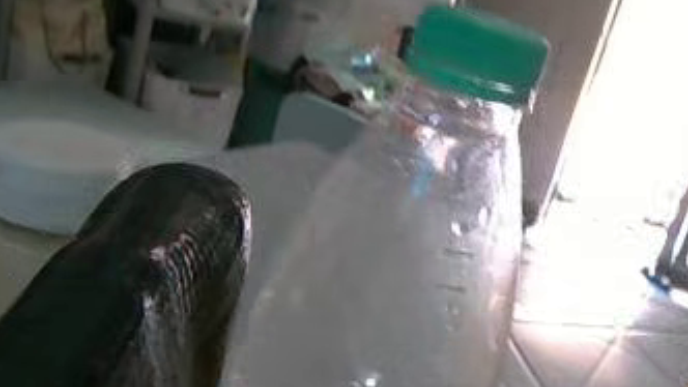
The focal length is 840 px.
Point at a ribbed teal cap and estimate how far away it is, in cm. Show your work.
Position in the image: (473, 54)
Edges: (415, 33), (539, 75)
Apparent span = √((539 - 415)² + (75 - 33)²) = 131 px
Actual span ≈ 2.9 cm
Depth = focal length × actual span / apparent span = 840 × 2.9 / 131 = 18.6 cm
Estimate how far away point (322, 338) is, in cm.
19.0
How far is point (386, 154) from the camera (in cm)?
18.8
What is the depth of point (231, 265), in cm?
9.0
